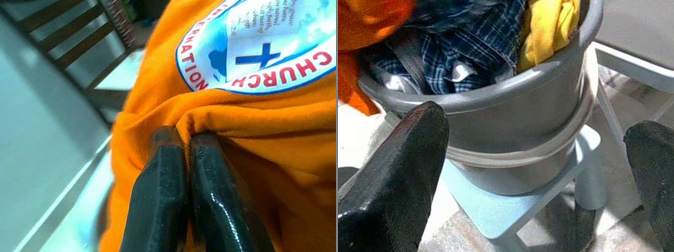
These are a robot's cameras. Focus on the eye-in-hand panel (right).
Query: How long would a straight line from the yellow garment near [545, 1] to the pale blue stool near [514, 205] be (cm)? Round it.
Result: 38 cm.
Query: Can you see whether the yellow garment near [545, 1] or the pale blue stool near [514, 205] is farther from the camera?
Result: The pale blue stool.
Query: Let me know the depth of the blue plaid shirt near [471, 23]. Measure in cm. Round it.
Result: 26 cm.
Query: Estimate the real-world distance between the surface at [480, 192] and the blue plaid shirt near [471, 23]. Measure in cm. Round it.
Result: 38 cm.
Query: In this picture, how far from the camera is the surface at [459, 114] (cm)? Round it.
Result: 28 cm.
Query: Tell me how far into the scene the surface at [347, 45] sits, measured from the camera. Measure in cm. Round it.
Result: 26 cm.
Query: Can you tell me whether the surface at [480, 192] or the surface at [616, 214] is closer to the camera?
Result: The surface at [480, 192].
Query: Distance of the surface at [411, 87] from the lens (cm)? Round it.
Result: 28 cm.
